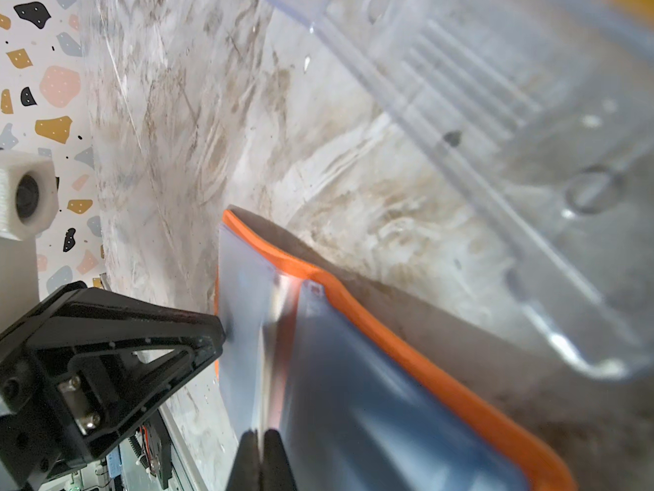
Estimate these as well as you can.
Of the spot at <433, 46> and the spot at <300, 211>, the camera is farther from the spot at <300, 211>.
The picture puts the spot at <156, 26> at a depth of 20.4 cm.
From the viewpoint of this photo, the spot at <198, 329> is 14.8 cm away.
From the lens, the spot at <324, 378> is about 10.3 cm away.
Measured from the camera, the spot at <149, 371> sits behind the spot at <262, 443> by 7.9 cm.
